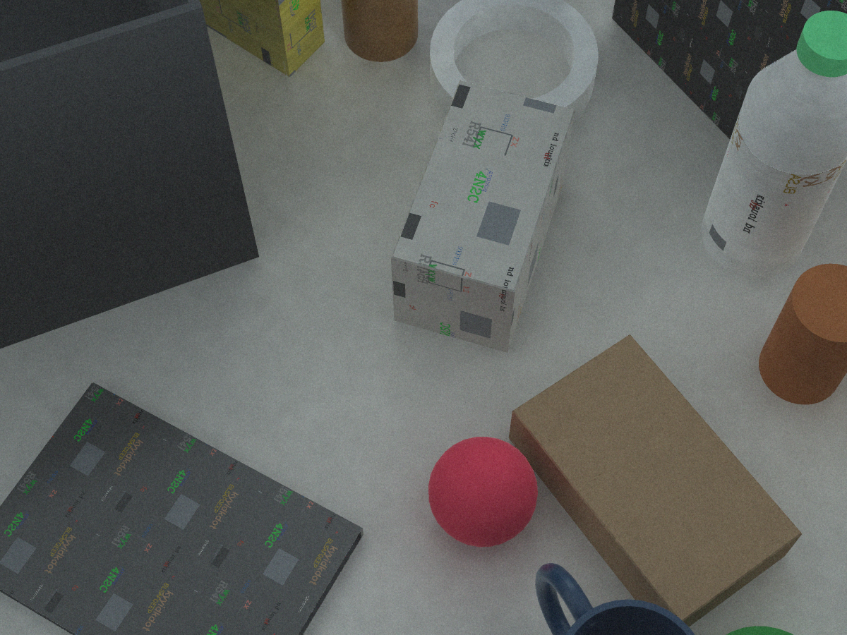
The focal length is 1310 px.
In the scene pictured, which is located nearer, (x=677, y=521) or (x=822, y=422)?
(x=677, y=521)

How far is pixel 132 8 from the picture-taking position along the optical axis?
2.842ft

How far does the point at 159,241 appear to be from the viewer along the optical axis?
72.6 centimetres

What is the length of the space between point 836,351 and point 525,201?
180mm

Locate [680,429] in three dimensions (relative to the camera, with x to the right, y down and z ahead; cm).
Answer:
(13.4, 5.8, 68.6)

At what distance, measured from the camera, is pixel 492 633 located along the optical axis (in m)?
0.68

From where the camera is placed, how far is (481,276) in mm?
690

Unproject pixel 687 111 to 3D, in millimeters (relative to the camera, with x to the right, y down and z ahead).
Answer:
(166, -130, 829)

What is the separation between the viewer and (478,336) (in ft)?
2.44

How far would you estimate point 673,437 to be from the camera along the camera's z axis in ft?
2.24

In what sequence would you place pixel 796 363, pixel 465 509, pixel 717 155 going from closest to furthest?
pixel 465 509 → pixel 796 363 → pixel 717 155

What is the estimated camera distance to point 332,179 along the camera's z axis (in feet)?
2.64

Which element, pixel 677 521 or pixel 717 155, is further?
pixel 717 155

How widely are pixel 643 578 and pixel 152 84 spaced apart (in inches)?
13.32

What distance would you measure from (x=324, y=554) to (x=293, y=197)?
9.07 inches

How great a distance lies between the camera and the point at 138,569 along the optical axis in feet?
2.23

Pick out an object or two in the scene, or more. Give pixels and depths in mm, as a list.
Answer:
- ball (483, 492): 653 mm
- box (481, 216): 707 mm

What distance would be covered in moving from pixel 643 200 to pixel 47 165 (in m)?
0.35
